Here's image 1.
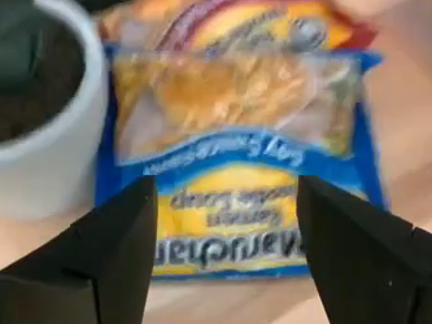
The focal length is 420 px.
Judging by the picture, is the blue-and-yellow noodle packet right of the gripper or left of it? Right.
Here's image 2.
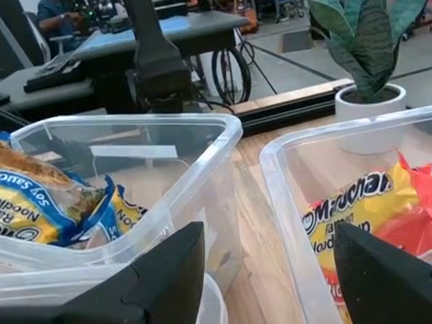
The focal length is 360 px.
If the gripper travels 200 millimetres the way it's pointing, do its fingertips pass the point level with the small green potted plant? No.
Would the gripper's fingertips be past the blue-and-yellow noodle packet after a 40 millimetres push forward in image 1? No.
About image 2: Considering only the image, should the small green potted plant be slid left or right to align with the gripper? Left.
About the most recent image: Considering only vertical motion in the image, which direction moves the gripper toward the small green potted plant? Up.
